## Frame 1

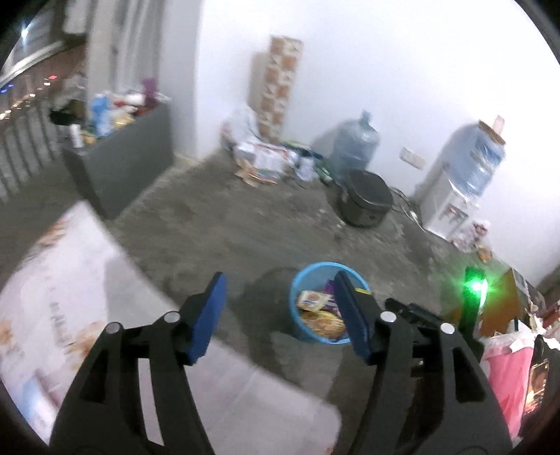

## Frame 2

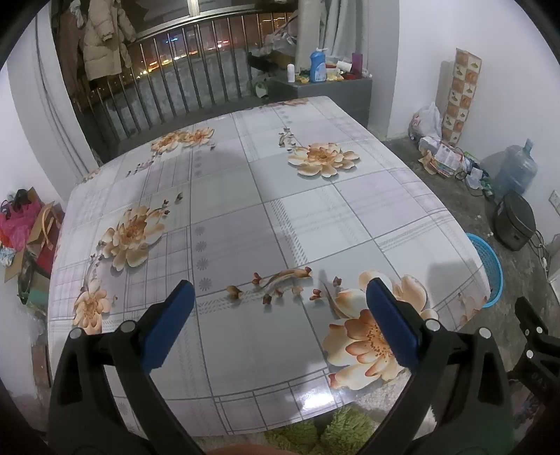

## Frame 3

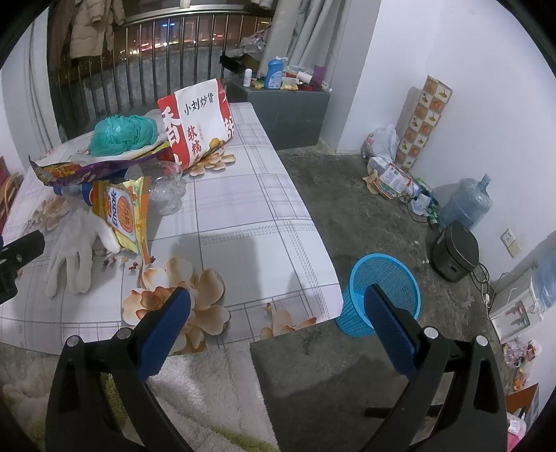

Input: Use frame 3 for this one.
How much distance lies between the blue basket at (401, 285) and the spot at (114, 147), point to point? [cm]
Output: Just about 78.4 cm.
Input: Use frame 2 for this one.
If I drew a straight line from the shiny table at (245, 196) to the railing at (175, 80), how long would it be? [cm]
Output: They're about 225.7 cm apart.
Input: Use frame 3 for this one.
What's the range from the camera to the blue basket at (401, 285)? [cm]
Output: Around 59.7 cm.
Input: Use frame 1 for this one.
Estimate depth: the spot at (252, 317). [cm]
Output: Maybe 69.9 cm.
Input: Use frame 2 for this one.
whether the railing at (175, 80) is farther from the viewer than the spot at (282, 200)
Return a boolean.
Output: True
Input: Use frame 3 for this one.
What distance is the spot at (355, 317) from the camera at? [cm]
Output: Maybe 52.1 cm.
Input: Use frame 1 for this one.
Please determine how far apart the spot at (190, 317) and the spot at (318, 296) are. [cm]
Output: Around 61.5 cm.
